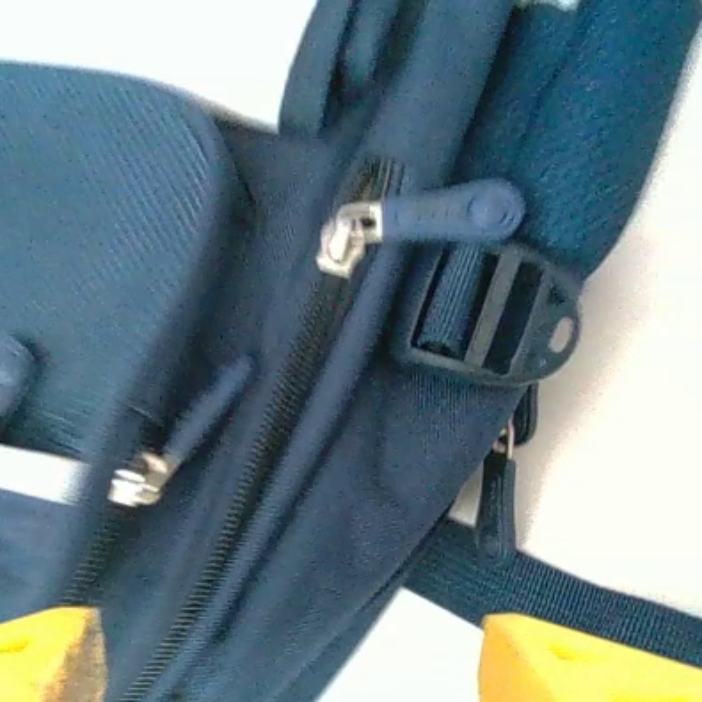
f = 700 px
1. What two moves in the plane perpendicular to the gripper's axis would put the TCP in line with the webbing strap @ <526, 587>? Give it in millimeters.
right: 61 mm, then down: 51 mm
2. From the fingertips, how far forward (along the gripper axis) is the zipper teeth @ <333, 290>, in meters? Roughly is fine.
0.06 m
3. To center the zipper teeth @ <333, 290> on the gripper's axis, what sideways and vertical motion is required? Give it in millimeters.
right: 8 mm, then up: 29 mm
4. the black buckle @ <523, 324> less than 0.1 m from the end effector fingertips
yes
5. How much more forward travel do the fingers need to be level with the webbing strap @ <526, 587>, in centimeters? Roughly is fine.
7 cm
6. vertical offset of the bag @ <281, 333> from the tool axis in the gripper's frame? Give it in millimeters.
up: 20 mm
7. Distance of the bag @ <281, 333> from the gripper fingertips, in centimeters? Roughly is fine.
7 cm
